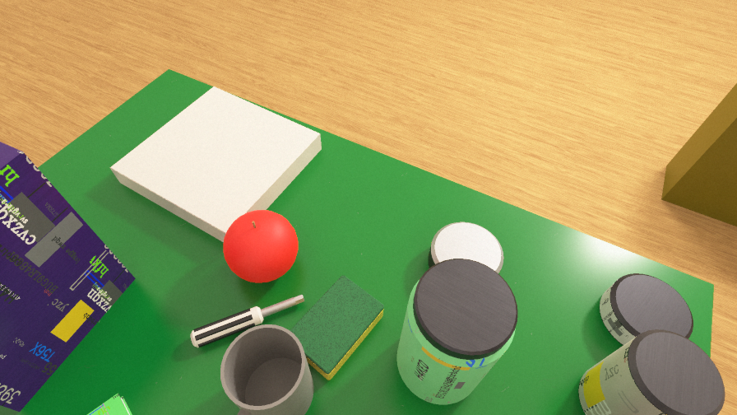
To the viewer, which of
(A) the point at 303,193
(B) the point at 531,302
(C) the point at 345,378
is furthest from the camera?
(A) the point at 303,193

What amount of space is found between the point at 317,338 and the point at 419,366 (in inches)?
4.77

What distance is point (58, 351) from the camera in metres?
0.443

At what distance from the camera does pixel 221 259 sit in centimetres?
53.1

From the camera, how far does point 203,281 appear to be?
1.684 feet

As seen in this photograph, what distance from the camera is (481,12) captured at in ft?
6.844

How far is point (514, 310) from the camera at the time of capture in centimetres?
33.9

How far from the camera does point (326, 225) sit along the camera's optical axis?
0.564 meters

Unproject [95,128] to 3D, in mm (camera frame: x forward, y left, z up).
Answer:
(662, 418, 121)

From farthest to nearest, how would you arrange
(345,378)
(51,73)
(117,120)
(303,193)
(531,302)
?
(51,73) > (117,120) > (303,193) > (531,302) > (345,378)

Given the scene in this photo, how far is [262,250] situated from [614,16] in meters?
2.303

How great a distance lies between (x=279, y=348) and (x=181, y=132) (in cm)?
35.2

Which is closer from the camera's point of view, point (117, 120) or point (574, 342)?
point (574, 342)

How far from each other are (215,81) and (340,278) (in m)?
1.499

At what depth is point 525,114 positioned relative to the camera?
165.9 cm

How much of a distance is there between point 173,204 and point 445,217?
34.9cm

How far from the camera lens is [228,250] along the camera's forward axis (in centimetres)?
46.9

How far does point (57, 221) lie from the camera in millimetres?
390

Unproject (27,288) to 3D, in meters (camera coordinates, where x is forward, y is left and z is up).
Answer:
(0.385, 0.303, -0.072)

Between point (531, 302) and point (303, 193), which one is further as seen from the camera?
point (303, 193)

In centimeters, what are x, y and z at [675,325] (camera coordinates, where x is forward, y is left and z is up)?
(45.6, -32.3, -12.4)

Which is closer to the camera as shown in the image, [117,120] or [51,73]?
[117,120]

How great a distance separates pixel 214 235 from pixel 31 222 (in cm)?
20.2
